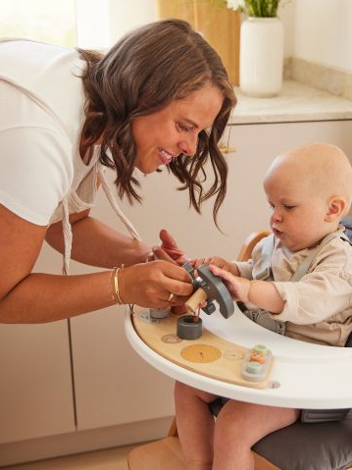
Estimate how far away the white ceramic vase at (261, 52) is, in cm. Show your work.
Edge pixels: (261, 17), (261, 97)
Actual span ≈ 24.7 cm
Apparent span = 97 - 17 = 80 px
Focal length ≈ 740 px
Depth = focal length × actual span / apparent span = 740 × 24.7 / 80 = 228.5 cm
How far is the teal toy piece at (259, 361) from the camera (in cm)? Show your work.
Edge pixels: (257, 345), (257, 382)
Actual span ≈ 6.1 cm
Apparent span = 382 - 345 = 37 px
Depth = focal length × actual span / apparent span = 740 × 6.1 / 37 = 122.0 cm
